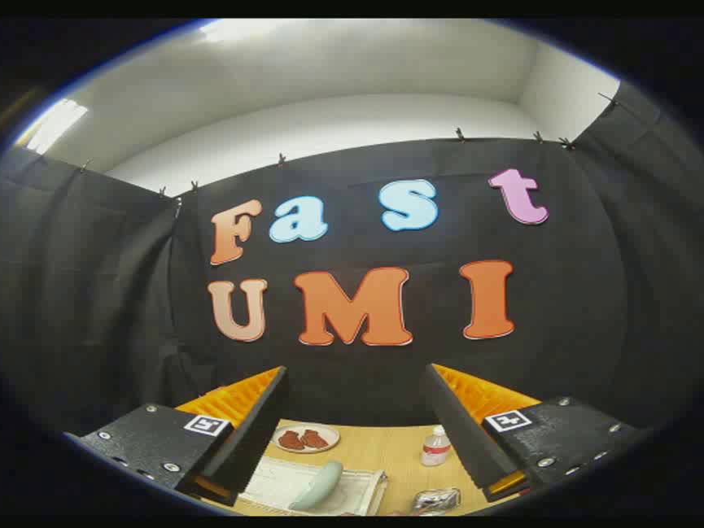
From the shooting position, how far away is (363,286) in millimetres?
744

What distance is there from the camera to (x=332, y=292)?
764mm

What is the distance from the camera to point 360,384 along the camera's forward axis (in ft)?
2.282

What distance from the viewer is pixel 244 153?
1.254 meters

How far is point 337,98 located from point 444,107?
0.620 meters

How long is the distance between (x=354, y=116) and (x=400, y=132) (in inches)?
10.78

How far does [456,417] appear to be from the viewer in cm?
8.4

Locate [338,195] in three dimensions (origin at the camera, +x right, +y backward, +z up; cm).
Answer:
(-4.4, -83.1, 25.2)

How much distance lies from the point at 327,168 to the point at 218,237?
1.659 ft

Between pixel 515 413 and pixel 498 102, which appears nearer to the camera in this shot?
pixel 515 413

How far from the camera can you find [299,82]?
121.2cm

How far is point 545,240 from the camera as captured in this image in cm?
64.6

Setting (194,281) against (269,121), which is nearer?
(194,281)

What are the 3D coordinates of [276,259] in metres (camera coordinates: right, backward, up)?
(-0.245, -0.840, 0.017)

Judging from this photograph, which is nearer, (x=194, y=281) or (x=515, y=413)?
(x=515, y=413)

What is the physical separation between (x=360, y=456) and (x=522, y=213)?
0.936 metres

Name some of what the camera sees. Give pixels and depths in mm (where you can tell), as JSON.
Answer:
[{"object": "wooden table", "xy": [389, 455], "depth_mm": 548}, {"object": "white rack-like tray", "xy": [285, 482]}, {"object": "small clear bottle", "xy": [436, 447]}, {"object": "small pale dish", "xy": [307, 438], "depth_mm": 613}]

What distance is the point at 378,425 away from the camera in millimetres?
669
